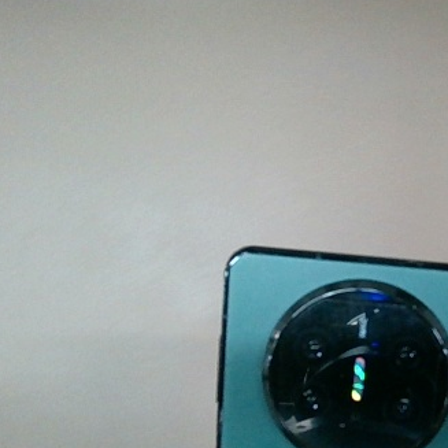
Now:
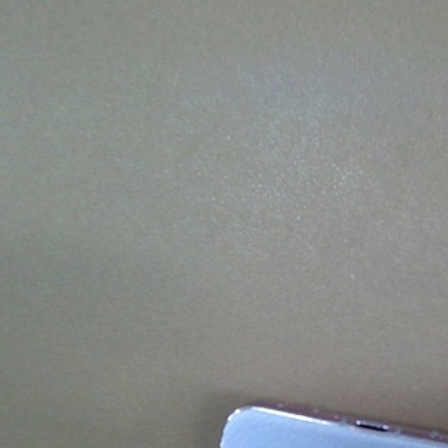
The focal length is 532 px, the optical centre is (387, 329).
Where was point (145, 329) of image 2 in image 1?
out of view
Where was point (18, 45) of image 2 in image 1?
out of view
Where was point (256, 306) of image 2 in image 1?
out of view
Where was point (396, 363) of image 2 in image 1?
out of view
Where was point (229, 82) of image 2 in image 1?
out of view
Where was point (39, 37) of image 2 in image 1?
out of view
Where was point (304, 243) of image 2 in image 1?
out of view
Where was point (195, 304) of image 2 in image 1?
out of view
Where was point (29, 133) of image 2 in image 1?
out of view
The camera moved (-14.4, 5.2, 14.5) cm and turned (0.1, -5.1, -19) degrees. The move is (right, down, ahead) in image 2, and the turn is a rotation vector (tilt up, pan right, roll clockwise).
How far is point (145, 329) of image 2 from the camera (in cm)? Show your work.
Match in image 1: out of view, so can't triangulate
Depth by eye ≈ 14.9 cm
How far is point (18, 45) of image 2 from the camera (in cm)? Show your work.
Match in image 1: out of view, so can't triangulate
Depth by eye ≈ 15.1 cm
